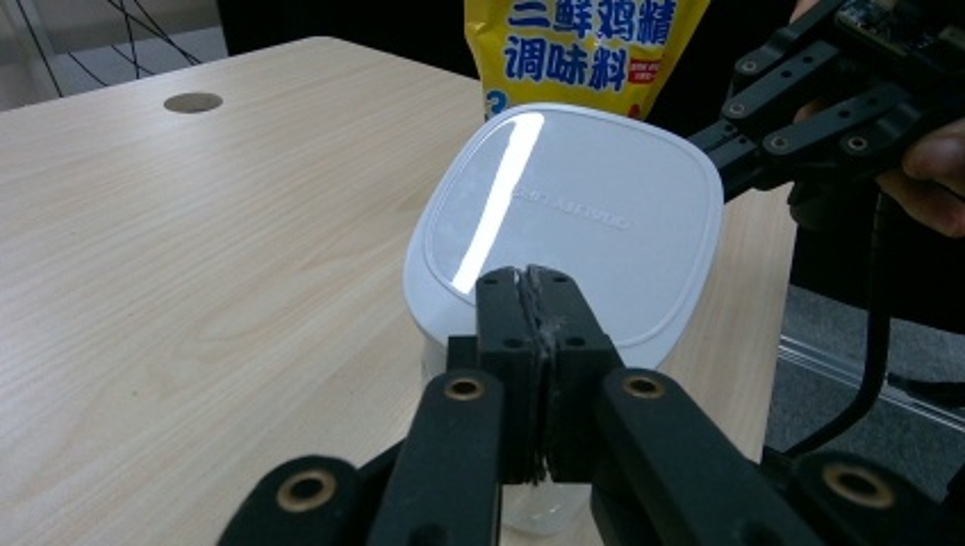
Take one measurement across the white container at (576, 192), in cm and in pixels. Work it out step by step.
Real size ≈ 8.0 cm
Edge pixels: (411, 244), (720, 229)
Size in the image = √((720 − 411)² + (244 − 229)²) = 309 px
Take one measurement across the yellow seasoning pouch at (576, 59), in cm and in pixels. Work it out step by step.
Real size ≈ 11.6 cm
Edge pixels: (474, 59), (677, 59)
Size in the image = 677 − 474 = 203 px
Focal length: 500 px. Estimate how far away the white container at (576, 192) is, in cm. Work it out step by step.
Distance = focal length × real size / size in the image = 500 × 8.0 / 309 = 12.9 cm
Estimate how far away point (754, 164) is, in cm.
17.0
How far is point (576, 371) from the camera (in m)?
0.078
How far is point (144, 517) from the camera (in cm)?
18.1
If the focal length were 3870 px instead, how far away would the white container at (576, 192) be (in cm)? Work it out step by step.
Distance = focal length × real size / size in the image = 3870 × 8.0 / 309 = 100.2 cm
